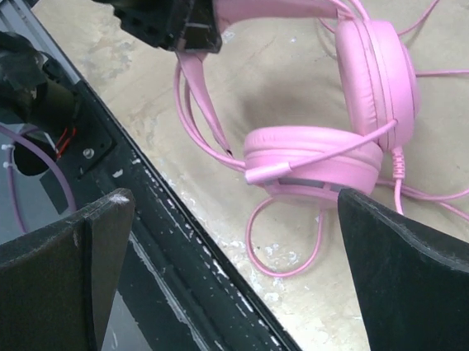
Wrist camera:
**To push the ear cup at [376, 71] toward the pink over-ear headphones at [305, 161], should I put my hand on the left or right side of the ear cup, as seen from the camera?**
right

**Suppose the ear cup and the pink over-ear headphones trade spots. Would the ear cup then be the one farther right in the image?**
no

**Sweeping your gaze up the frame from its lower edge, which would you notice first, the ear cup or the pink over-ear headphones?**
the pink over-ear headphones

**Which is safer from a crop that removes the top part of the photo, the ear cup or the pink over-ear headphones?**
the pink over-ear headphones

